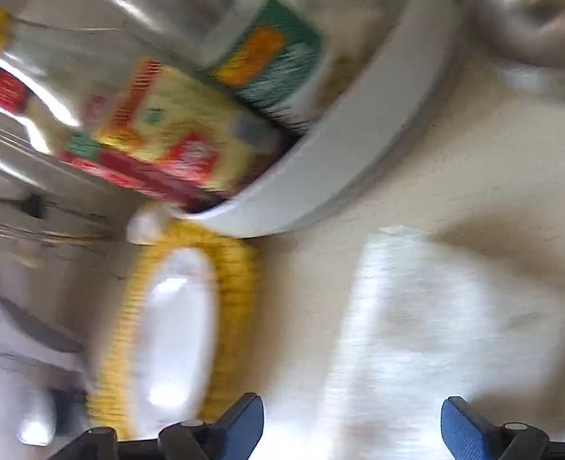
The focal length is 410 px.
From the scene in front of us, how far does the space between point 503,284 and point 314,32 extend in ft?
0.556

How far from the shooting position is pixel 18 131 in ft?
1.353

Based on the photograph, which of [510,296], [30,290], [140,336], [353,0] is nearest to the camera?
[510,296]

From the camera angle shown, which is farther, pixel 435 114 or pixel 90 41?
pixel 435 114

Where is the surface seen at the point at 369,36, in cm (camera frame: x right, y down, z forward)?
(5.3, -13.2, 25.8)

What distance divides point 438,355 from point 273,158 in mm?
159

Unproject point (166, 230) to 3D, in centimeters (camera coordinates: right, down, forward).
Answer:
(-12.2, -0.3, 43.2)

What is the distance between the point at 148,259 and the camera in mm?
446

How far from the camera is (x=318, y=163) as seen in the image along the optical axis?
0.797ft

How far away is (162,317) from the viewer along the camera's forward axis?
37.6cm

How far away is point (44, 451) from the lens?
58.3 cm

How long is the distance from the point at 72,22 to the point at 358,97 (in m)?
0.167

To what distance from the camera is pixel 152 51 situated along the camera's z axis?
21.2cm

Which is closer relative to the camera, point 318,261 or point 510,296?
point 510,296

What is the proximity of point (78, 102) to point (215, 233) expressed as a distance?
0.169m

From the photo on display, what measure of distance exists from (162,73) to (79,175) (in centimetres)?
31.3

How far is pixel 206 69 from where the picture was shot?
0.738 ft

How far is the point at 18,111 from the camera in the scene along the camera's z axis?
0.244m

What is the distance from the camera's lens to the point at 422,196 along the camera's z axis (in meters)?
0.230

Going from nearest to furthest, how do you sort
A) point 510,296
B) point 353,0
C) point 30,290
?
point 510,296 < point 353,0 < point 30,290

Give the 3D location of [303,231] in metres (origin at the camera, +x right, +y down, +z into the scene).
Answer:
(0.014, 0.001, 0.292)

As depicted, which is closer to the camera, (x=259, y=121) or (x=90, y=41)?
(x=90, y=41)

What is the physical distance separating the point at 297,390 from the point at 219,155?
0.147m
